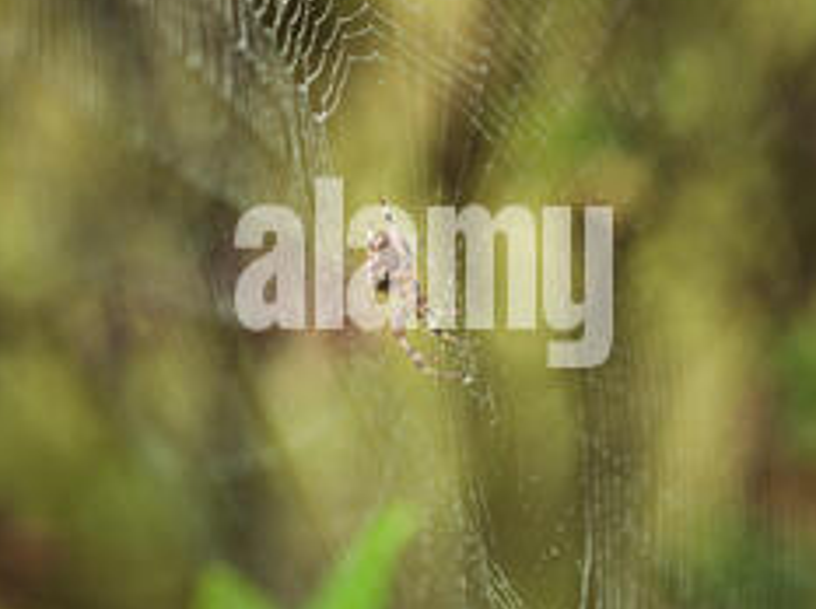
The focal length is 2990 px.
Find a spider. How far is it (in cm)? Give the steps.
Position in the image: (404, 292)
Edges: (383, 201), (436, 376)
Size in pixels = √((436 - 383)² + (376 - 201)²) = 183 px
True size ≈ 2.5 cm
Depth = focal length × true size / size in pixels = 2990 × 2.5 / 183 = 40.8 cm
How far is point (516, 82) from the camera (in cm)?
53.6
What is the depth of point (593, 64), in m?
0.556
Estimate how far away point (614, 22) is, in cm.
56.6
